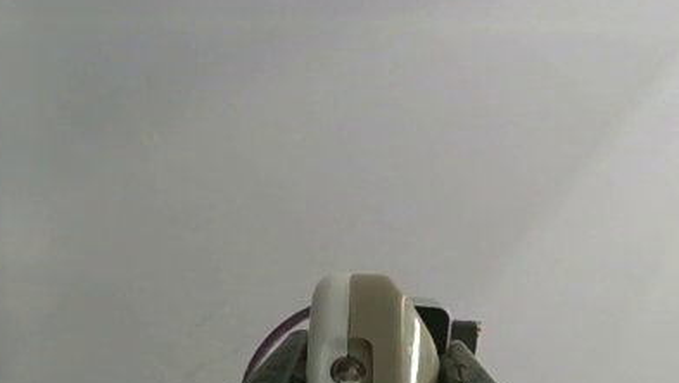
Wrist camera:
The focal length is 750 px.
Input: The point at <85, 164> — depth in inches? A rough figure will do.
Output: About 30 inches.
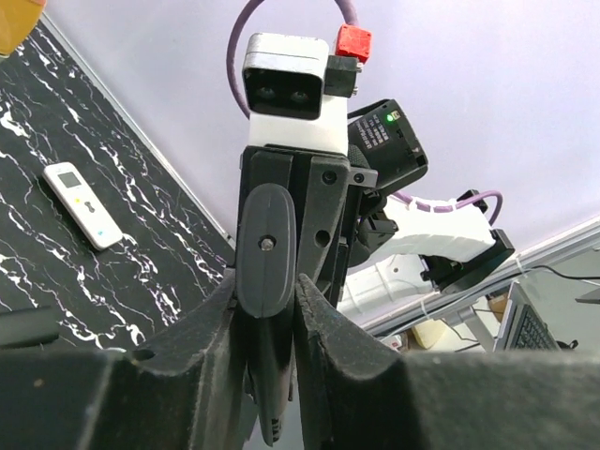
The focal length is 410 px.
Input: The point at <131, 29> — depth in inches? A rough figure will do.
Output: About 29 inches.
